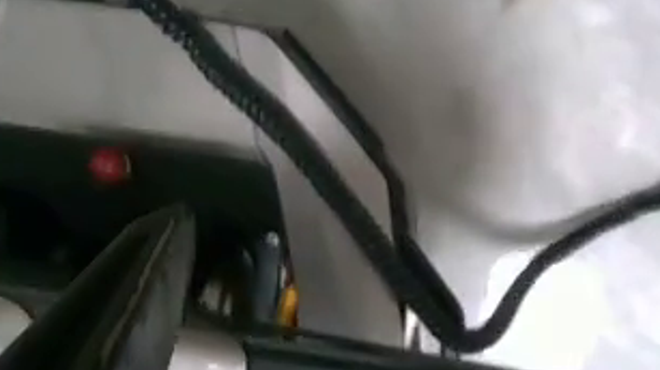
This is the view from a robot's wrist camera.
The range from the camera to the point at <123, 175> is 51.6 cm.
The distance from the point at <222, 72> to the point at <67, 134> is 12.6 cm.
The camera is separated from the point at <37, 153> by 52.8 cm.
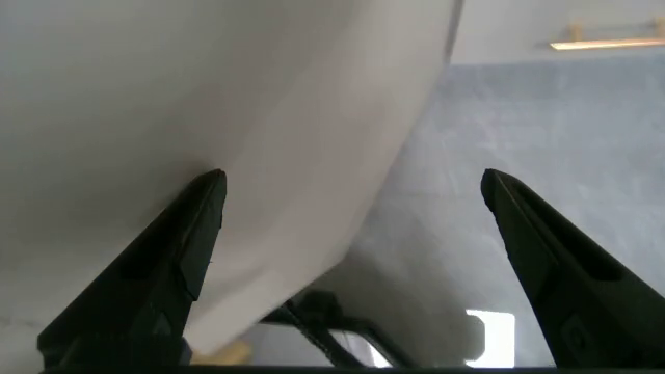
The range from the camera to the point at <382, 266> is 70.3 cm.
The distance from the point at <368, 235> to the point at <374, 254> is 4.0 cm.
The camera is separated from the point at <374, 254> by 70.2 cm.
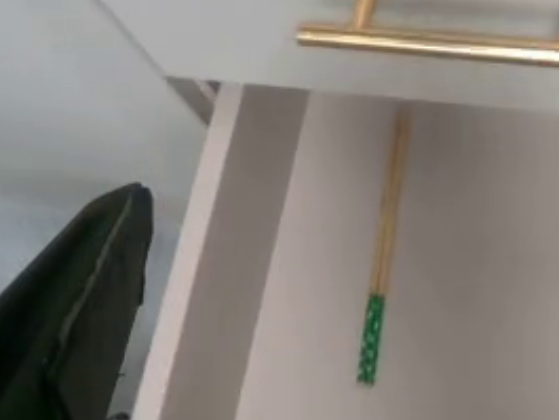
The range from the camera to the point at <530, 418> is 49.4 cm.
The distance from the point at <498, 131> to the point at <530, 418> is 23.5 cm.
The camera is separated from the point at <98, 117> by 52.9 cm.
